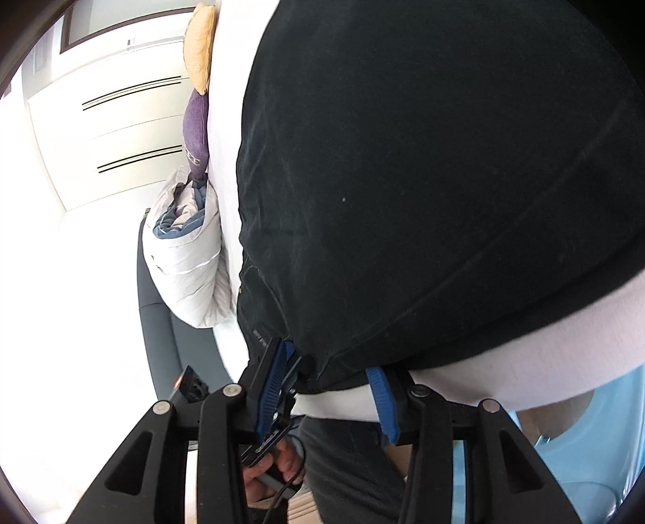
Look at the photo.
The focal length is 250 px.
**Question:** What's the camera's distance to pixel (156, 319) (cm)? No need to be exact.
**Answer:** 136

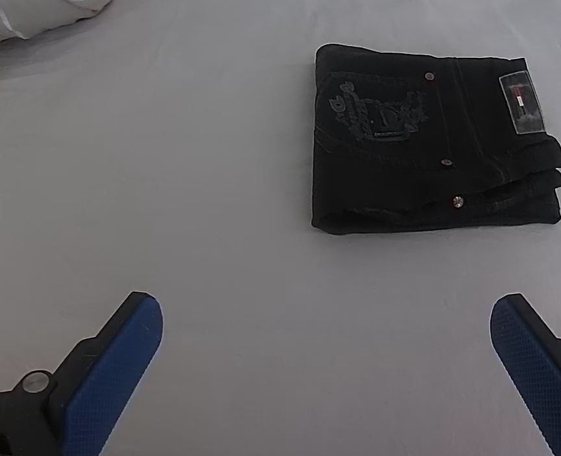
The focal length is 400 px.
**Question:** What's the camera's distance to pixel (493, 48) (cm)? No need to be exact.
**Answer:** 46

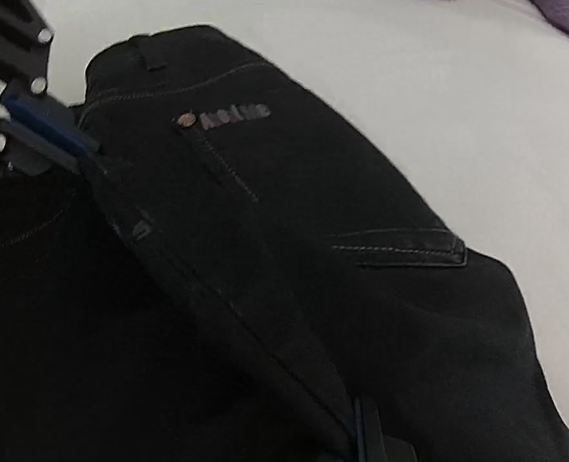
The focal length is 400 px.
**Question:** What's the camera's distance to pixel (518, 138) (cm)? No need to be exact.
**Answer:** 31

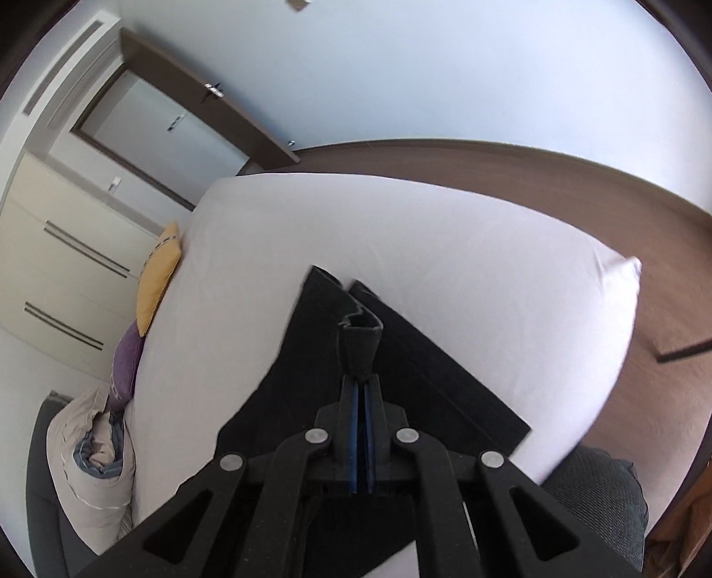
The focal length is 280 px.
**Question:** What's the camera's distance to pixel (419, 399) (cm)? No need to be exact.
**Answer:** 16

